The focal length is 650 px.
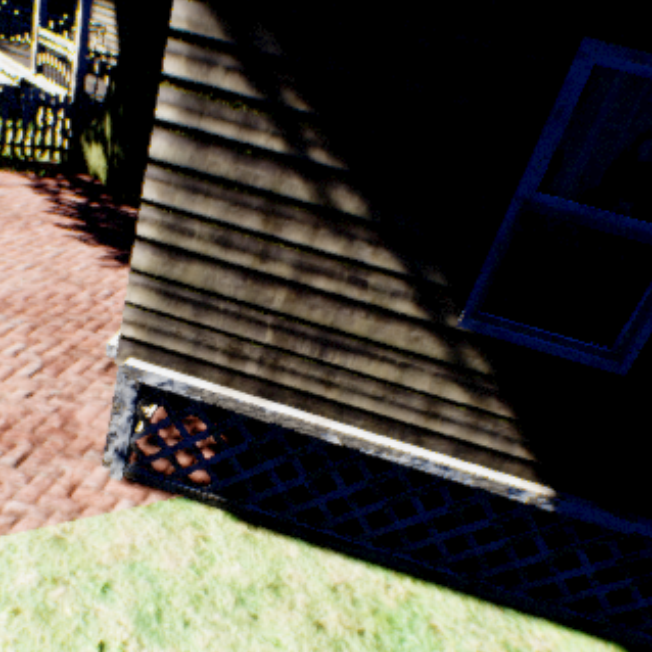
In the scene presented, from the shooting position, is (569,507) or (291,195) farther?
(569,507)

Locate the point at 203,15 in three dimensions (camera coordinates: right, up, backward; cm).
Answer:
(-69, 166, -369)

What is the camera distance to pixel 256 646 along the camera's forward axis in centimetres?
383

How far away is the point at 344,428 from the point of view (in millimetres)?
4445

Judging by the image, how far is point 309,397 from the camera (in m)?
4.44

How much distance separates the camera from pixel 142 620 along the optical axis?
3.72 meters

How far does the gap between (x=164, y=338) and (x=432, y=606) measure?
272 cm

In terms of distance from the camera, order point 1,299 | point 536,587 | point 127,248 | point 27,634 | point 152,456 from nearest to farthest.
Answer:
point 27,634 < point 152,456 < point 536,587 < point 1,299 < point 127,248

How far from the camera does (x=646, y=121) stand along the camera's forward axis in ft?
43.4

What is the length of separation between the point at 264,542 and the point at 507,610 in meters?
1.88

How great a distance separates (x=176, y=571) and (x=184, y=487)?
31.7 inches

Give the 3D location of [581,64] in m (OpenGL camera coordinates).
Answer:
(1.24, 1.28, -3.68)

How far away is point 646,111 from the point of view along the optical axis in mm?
13177

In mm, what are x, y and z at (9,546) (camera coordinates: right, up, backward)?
(-2061, -1438, -3871)

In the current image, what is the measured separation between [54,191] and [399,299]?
9.04m

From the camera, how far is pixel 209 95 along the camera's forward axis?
3.83m

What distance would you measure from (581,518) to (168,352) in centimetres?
296

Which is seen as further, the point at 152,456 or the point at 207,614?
the point at 152,456

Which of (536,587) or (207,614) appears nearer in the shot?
(207,614)

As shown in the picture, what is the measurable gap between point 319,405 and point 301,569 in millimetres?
1229

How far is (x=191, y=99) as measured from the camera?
12.6ft

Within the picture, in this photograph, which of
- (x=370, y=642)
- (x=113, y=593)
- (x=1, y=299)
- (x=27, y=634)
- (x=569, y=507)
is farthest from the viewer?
(x=1, y=299)

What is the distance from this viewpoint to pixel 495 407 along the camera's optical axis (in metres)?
4.38
